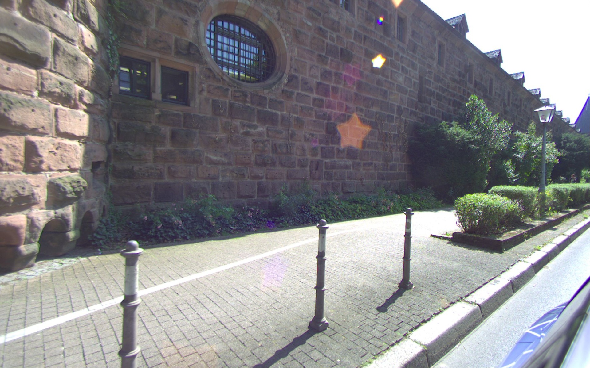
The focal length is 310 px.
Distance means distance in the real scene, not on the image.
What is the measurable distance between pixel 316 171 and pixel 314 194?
2.89 ft

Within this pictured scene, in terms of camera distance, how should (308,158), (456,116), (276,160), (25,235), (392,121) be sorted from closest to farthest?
1. (25,235)
2. (276,160)
3. (308,158)
4. (392,121)
5. (456,116)

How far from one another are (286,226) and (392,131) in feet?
25.7

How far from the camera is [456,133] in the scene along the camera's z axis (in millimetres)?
14031

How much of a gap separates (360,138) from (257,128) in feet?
15.7

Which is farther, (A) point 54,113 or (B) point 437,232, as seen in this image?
(B) point 437,232

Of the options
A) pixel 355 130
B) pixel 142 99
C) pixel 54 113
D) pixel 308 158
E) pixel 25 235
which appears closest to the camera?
pixel 25 235

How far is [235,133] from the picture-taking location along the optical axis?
26.3 feet

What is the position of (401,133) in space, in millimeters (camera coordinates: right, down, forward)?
(4869, -1993, 13402)

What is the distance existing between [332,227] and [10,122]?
5.73 meters

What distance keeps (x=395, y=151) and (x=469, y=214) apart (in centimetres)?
735

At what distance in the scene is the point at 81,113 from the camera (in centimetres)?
443

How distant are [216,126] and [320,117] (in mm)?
3790

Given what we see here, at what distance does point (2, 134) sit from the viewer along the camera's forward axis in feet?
10.8

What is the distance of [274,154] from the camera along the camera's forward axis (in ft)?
29.2

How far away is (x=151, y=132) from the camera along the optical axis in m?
6.55

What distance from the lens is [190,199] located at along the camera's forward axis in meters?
6.44

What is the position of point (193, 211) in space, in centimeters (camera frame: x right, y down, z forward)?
(-219, 66, 686)

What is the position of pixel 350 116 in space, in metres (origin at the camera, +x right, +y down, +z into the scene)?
(2.14, -2.23, 11.00)

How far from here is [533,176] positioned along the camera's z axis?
81.0ft

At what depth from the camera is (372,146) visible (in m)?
12.1

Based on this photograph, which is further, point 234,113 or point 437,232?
point 234,113

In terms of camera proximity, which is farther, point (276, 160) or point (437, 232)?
point (276, 160)
